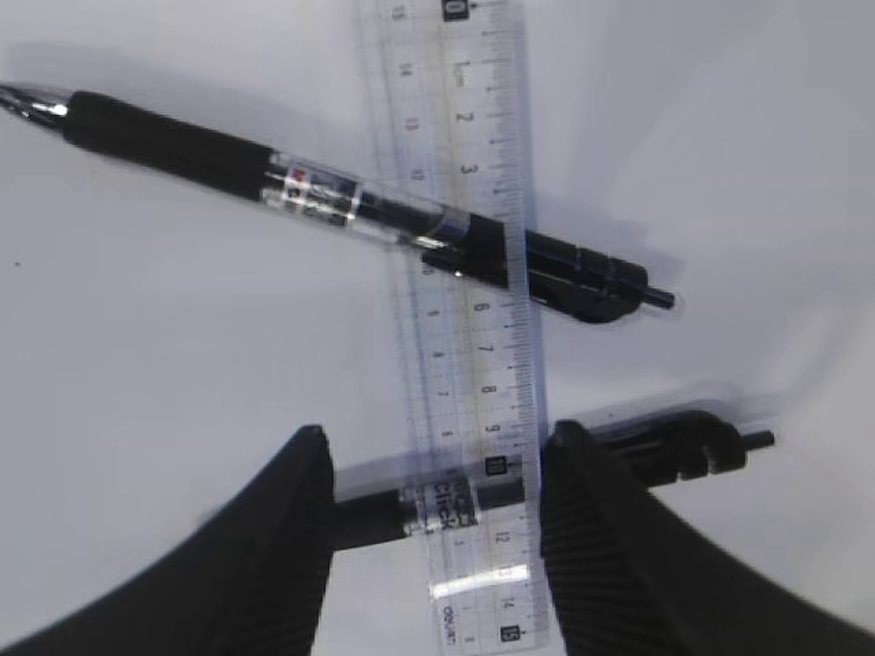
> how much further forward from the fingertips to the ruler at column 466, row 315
0.039 m in the pointing direction.
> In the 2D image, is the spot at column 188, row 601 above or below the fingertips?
In the 2D image, the spot at column 188, row 601 is below the fingertips.
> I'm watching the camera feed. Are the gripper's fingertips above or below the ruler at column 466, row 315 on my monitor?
The gripper's fingertips appear below the ruler at column 466, row 315 in the image.
